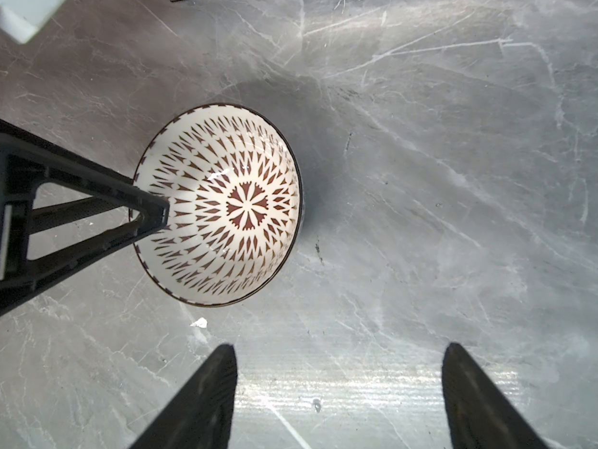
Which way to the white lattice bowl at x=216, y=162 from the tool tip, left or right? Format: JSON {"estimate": "left"}
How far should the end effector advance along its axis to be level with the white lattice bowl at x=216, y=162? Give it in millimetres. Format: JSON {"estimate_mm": 153}
